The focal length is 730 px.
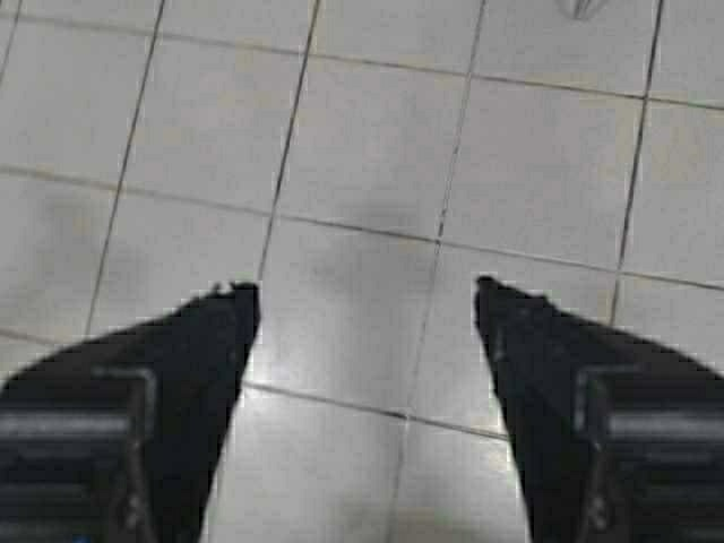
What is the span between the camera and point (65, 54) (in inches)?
51.28

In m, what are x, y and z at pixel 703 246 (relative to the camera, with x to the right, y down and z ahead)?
(0.483, -0.013, 1.137)

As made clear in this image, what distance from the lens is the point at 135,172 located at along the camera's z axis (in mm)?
1257

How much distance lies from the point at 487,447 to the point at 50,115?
941 mm

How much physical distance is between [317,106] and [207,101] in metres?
0.19

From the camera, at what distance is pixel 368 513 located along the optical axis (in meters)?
1.13

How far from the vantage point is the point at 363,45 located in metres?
1.25

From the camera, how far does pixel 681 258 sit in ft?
3.73

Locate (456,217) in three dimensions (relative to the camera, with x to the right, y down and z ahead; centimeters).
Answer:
(10.2, -5.9, 118.6)

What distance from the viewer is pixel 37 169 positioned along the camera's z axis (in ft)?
4.19

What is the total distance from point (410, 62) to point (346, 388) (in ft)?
1.81

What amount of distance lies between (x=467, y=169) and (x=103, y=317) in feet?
2.15

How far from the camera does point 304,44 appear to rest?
4.136 feet

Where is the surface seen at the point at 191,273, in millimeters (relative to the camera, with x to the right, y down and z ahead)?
(-336, 32, 1219)

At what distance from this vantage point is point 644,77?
3.913 ft

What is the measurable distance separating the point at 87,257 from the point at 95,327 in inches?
4.76

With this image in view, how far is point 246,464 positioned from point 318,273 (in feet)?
1.07

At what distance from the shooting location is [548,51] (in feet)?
3.99
